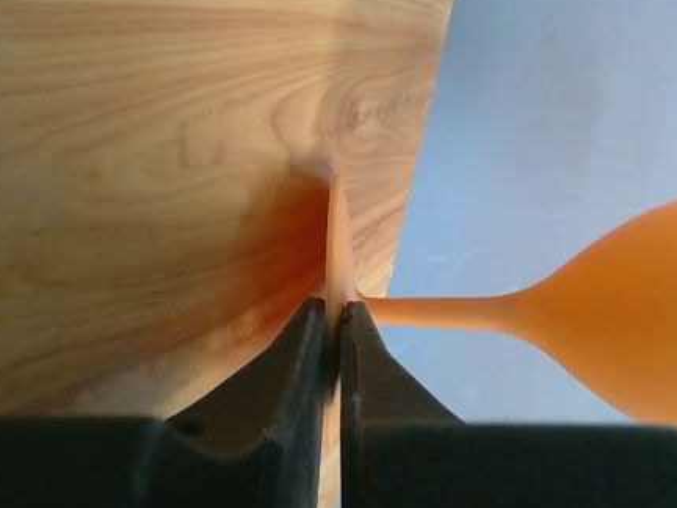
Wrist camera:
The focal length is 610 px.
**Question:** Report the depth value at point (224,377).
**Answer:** 15.6 cm

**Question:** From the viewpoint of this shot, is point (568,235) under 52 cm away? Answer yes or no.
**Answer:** yes

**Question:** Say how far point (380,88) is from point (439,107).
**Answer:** 13.2 cm

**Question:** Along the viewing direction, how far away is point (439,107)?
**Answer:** 31.9 cm

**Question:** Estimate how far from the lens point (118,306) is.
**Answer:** 11.0 cm

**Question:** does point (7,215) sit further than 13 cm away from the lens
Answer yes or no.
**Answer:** no

